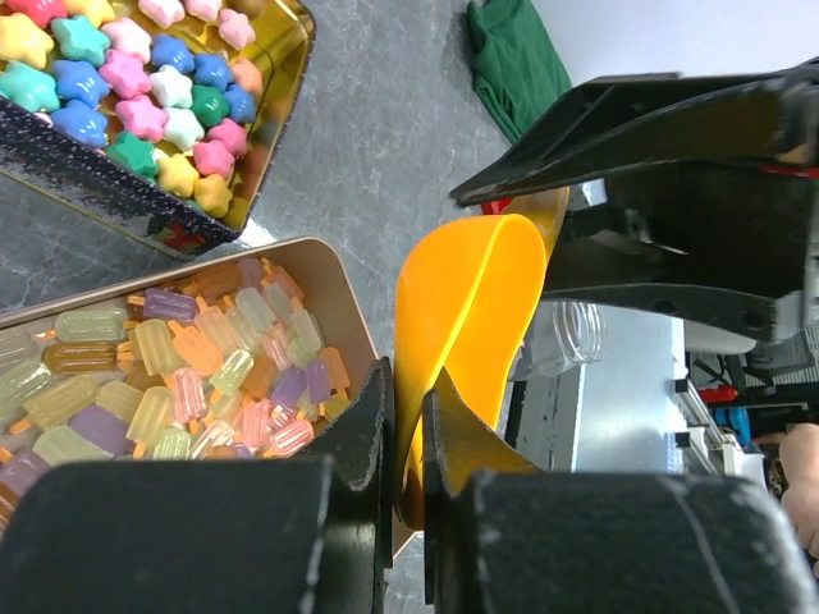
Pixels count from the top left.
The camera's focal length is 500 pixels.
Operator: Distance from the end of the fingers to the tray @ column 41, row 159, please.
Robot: approx 7 in
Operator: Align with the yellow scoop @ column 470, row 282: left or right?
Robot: I'm going with right.
